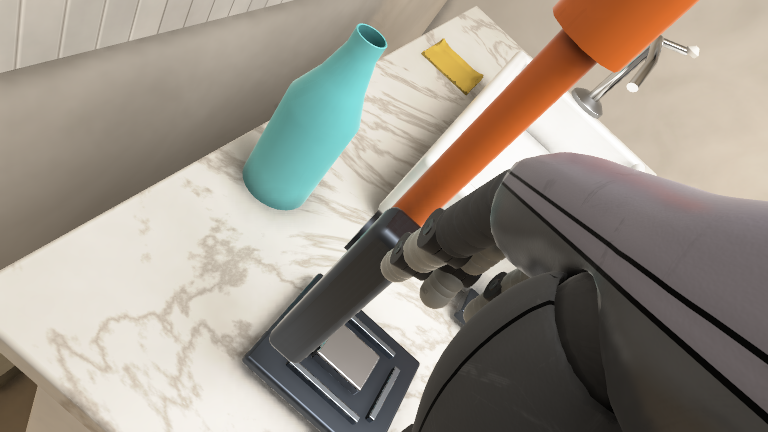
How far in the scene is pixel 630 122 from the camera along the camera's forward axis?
7.652 feet

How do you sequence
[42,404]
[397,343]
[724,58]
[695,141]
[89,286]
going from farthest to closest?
[695,141] > [724,58] > [42,404] > [397,343] > [89,286]

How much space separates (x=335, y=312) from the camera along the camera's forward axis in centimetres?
34.3

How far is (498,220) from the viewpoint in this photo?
11.2 centimetres

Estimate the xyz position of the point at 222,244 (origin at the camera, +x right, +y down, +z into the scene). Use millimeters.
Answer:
(-178, 31, 536)

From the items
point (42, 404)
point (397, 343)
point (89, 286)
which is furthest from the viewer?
point (42, 404)

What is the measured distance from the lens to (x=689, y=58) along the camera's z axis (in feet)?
6.93

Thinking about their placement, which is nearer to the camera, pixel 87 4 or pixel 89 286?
pixel 89 286

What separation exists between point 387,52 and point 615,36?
2.03 meters

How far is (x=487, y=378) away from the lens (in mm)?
76

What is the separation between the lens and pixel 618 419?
0.213 ft

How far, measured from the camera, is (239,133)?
1368 mm

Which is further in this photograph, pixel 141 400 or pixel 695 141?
pixel 695 141

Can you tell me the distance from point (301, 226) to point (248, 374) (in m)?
0.20

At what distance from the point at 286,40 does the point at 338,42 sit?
36.7 cm

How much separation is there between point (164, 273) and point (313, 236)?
0.620 feet

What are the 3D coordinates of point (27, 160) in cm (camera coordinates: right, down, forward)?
(-51.7, -8.0, 70.6)

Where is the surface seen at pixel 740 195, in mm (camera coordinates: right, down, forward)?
(1676, -96, 2290)

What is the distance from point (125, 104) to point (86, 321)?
1.652 feet

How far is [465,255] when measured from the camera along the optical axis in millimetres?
157

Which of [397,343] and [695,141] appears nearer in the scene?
[397,343]

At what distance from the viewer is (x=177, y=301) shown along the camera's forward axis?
18.56 inches

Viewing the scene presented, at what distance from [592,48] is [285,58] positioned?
108.6cm
